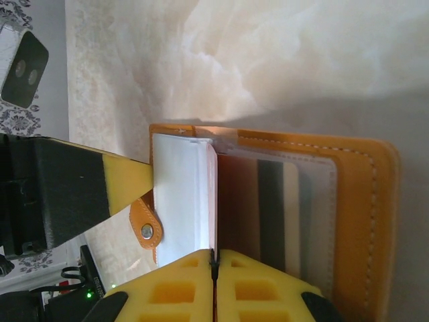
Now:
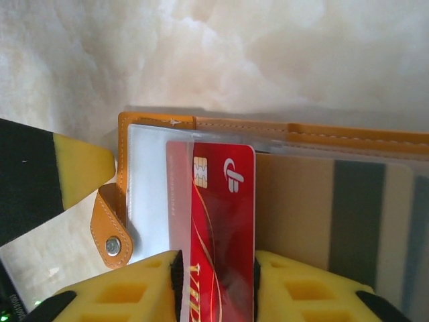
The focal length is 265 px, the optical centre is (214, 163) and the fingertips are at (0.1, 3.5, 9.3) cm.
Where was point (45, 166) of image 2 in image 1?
[97, 180]
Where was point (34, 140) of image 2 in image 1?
[89, 160]
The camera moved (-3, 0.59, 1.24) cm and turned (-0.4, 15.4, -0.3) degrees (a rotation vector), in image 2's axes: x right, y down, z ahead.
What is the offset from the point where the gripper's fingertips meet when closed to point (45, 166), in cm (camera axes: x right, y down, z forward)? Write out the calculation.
Match in image 1: (97, 180)
Lens distortion: small
With the camera's turn undone = (97, 180) rotated by (0.4, -15.4, 0.3) degrees = (-2, 180)
Disparity in x = -2 − 45 = -47 px
Pixels from centre = -2 − 214 = -216 px
Depth = (focal length × move right − pixels from centre × move ahead) / disparity = (265 × (-3) − (-216) × 1.24) / (-47) = (-795 − (-267.84)) / (-47) = -527.16 / (-47) = 11.2 cm
Right of the camera = (x − centre x) × depth / focal length = (45 − 214) × 11.2 / 265 = -7.1 cm
Down from the camera = (y − centre y) × depth / focal length = (166 − 163) × 11.2 / 265 = 0.1 cm
Offset = (right, down, depth) − fingertips = (-7.1, 0.1, 11.2) − (0.1, 3.5, 9.3) = (-7.2, -3.4, 1.9) cm
Between the fingers? no
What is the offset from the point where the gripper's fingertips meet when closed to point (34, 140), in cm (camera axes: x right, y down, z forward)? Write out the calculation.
Match in image 1: (89, 160)
Lens distortion: small
With the camera's turn undone = (89, 160) rotated by (0.4, -15.4, 0.3) degrees = (-14, 156)
Disparity in x = -14 − 34 = -48 px
Pixels from centre = -14 − 214 = -228 px
Depth = (focal length × move right − pixels from centre × move ahead) / disparity = (265 × (-3) − (-228) × 1.24) / (-48) = (-795 − (-282.72)) / (-48) = -512.28 / (-48) = 10.7 cm
Right of the camera ≈ -7.4 cm
Down from the camera ≈ -1.0 cm
Offset = (right, down, depth) − fingertips = (-7.4, -1.0, 10.7) − (0.1, 3.5, 9.3) = (-7.5, -4.5, 1.4) cm
Between the fingers? no
